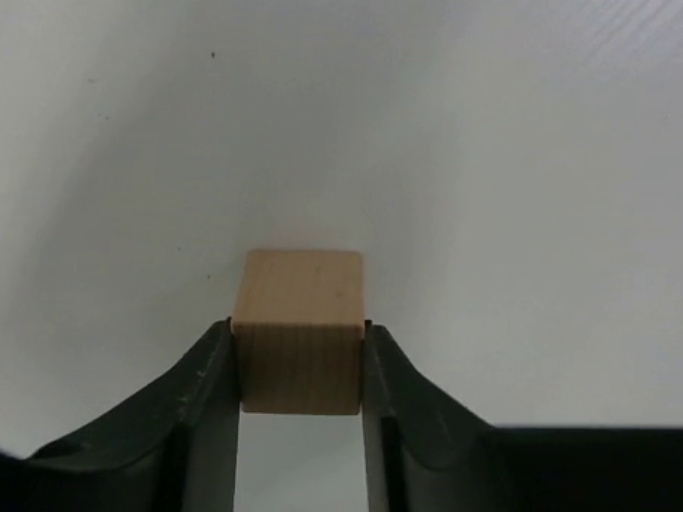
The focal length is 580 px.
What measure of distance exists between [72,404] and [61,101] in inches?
4.03

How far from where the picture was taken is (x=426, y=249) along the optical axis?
151 millimetres

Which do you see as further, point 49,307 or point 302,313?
point 49,307

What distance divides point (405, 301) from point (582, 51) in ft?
0.245

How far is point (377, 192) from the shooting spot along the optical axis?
0.142 meters

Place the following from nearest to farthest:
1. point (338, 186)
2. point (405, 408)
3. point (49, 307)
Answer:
point (405, 408) → point (338, 186) → point (49, 307)

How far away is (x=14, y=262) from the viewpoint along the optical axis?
156mm

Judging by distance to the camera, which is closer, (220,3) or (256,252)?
(220,3)

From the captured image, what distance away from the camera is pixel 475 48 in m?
0.124

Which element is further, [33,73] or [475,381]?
[475,381]

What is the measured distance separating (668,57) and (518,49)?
32mm

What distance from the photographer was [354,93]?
0.129 meters

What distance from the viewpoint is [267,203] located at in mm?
144

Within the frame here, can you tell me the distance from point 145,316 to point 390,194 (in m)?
0.079

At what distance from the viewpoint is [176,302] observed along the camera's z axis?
0.532ft

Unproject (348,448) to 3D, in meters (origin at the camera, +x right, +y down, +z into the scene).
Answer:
(0.002, 0.065, 0.195)

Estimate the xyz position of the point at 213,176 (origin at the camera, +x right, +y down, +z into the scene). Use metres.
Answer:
(-0.031, -0.019, 0.141)

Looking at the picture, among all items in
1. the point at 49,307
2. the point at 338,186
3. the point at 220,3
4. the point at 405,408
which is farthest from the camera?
the point at 49,307

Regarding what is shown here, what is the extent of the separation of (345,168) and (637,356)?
0.104m

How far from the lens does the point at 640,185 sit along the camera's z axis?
0.462ft

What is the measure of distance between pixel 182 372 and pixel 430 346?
8.4cm

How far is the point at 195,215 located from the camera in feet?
0.481

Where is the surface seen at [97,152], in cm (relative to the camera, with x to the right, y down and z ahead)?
(-5.8, -2.5, 13.8)
